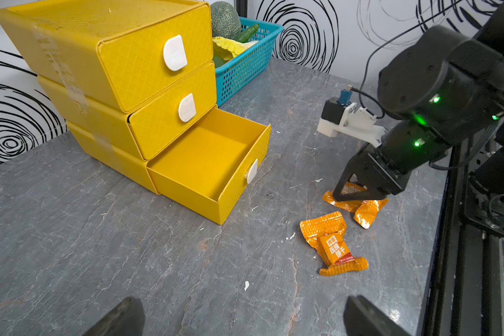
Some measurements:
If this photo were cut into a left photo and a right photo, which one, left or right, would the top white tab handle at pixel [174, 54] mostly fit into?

Left.

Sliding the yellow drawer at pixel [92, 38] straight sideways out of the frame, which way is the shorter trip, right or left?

Left.

